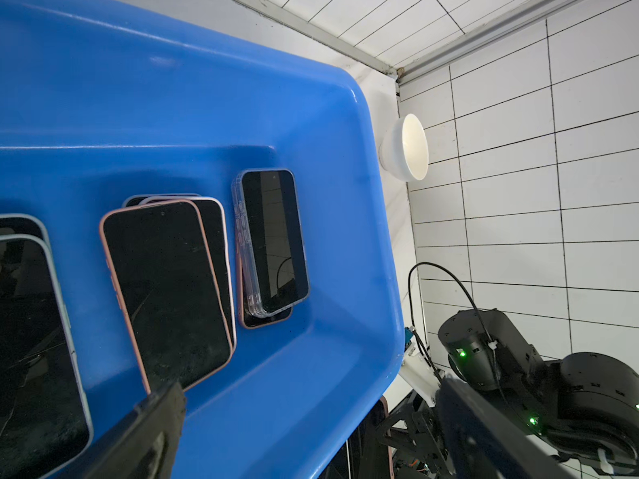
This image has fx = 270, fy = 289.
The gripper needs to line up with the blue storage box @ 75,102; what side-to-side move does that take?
About 13.6 centimeters to the left.
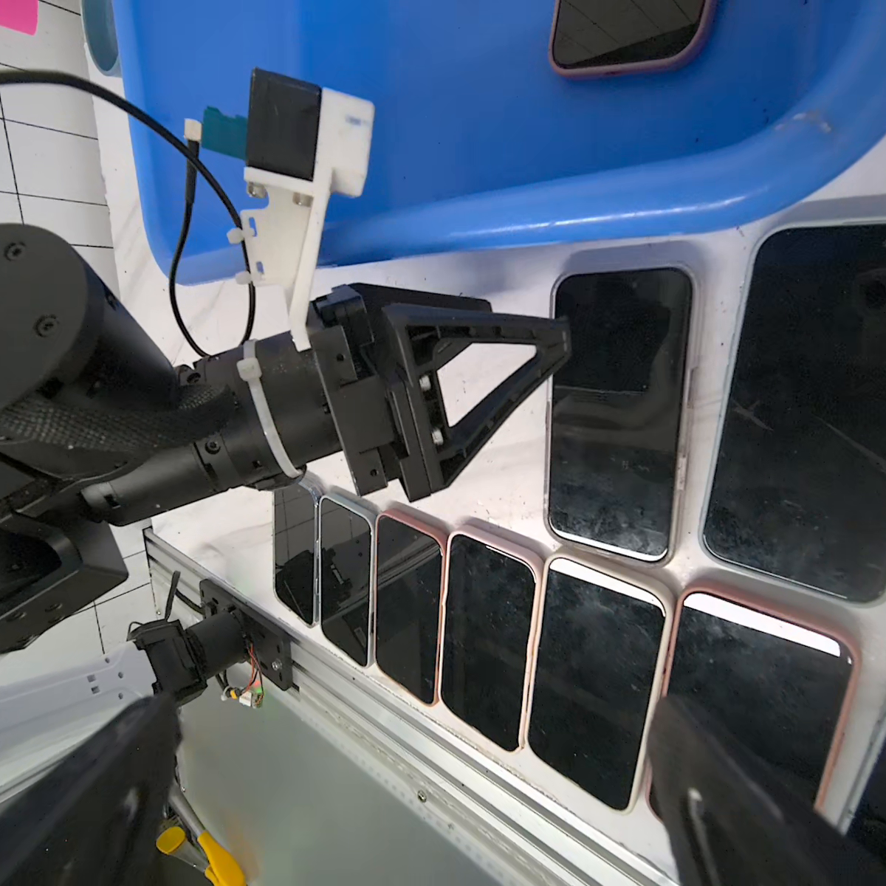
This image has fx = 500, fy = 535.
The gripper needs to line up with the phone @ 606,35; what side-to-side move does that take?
About 9.0 centimeters to the right.
